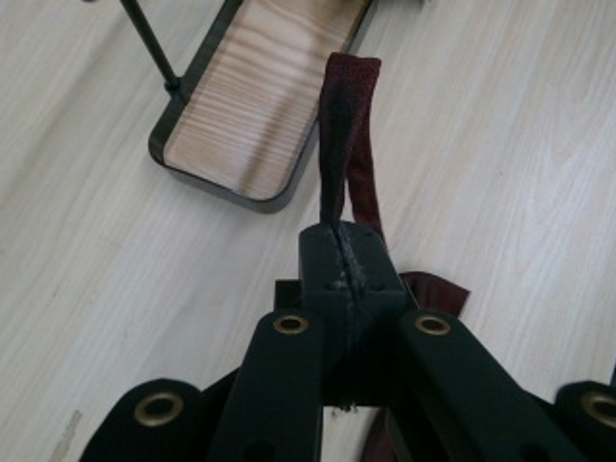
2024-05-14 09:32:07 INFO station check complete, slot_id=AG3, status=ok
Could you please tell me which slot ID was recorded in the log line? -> The recorded slot ID is AG3.
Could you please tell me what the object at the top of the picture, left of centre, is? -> It is a tray-like object with rounded corners, a wood-look base and a dark rim.
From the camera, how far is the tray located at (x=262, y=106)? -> approx. 29.4cm
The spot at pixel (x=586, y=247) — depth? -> approx. 27.3cm
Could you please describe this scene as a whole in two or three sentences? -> A dark robotic gripper with brass-coloured rings at its joints is holding a strip of dark red fabric above a pale wood-grain surface. Near the top of the picture is part of a tray-like object with a wood-look base and a dark rim.
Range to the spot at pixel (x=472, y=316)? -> approx. 26.4cm
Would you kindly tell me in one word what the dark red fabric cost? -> Unknown.
